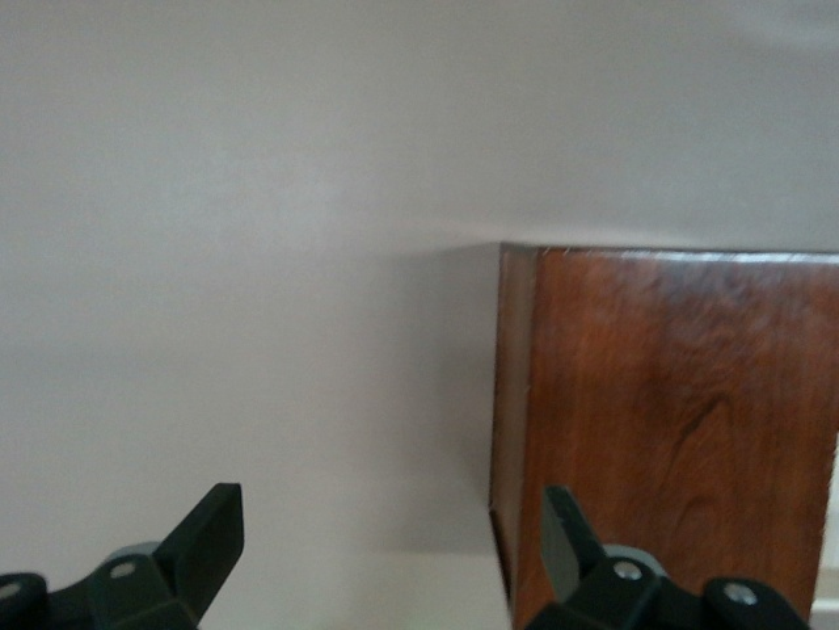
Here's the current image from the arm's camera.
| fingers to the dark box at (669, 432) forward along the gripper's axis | 24.8cm |
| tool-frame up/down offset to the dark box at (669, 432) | 5.1cm down |
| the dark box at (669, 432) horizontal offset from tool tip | 21.2cm right |
